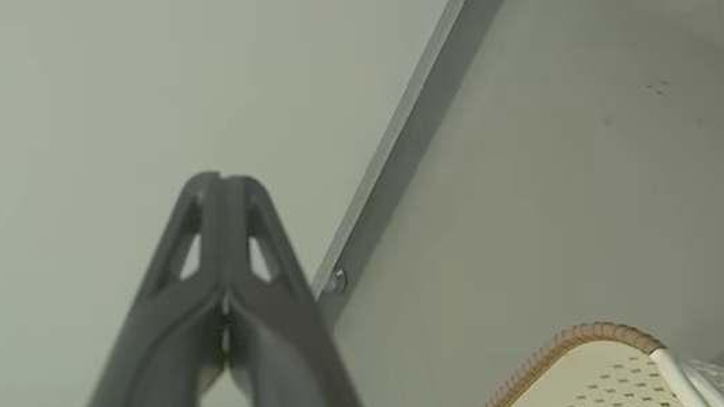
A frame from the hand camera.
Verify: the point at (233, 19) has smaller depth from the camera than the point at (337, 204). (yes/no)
Yes

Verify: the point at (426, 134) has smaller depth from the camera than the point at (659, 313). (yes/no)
No

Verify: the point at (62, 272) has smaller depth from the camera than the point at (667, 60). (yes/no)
No

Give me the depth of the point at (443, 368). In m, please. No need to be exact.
0.81 meters

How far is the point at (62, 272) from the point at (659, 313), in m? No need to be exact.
0.65 meters

